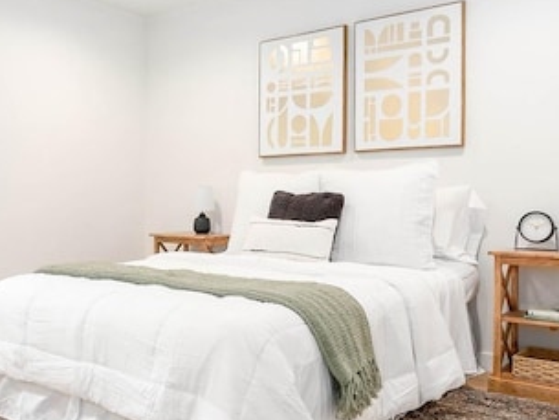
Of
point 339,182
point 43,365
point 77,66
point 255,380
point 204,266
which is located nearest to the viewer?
point 255,380

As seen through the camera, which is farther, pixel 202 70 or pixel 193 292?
pixel 202 70

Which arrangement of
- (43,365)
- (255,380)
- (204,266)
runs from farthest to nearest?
(204,266)
(43,365)
(255,380)

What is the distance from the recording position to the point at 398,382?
2.43m

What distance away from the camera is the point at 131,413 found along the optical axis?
1.93 metres

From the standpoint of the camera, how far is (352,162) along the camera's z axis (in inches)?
160

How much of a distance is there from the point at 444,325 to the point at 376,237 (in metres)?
0.68

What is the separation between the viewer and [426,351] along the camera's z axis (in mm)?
2639

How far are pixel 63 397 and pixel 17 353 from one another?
25 cm

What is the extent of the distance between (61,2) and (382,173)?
263 centimetres

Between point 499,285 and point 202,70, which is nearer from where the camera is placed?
point 499,285

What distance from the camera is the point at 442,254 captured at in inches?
138

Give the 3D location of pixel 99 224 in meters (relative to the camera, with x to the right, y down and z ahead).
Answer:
(-1.40, 0.11, 4.66)

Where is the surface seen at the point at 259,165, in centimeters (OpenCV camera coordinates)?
(-16, -32, 445)

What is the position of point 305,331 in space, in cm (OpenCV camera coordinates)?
(8, 39, 204)

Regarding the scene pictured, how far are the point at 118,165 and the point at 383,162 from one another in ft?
6.94

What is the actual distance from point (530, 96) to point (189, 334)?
2.47 m

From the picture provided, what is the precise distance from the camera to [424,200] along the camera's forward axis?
11.0 ft

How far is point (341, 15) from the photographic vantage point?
4098 mm

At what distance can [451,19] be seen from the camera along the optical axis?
369cm

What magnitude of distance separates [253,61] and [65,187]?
65.4 inches

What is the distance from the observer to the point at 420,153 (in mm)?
3828

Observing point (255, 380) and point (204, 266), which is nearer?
point (255, 380)
